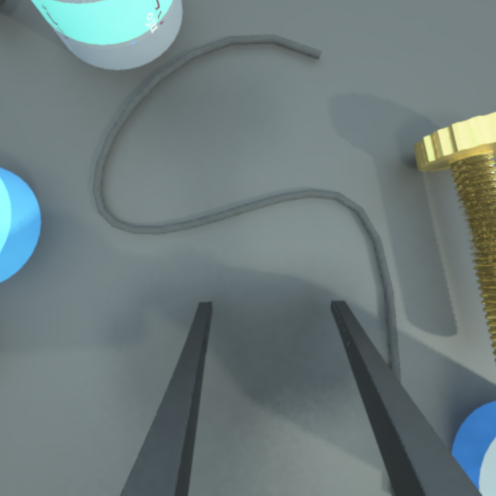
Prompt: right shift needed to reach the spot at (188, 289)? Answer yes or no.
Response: no

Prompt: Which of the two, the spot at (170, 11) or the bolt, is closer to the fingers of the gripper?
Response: the bolt

